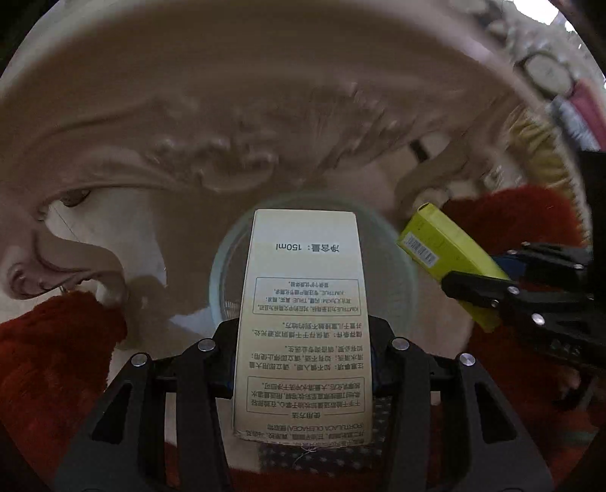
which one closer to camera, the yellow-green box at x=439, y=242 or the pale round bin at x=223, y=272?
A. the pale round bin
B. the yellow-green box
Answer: B
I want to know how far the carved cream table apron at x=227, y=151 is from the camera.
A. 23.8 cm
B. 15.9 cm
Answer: B
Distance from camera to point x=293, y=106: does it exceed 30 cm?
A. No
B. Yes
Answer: A
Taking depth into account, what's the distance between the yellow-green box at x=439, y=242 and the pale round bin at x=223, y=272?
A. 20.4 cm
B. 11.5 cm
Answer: A
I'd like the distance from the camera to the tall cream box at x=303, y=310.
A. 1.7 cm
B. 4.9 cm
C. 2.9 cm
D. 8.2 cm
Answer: D
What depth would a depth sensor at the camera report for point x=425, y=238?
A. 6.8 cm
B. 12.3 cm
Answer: B
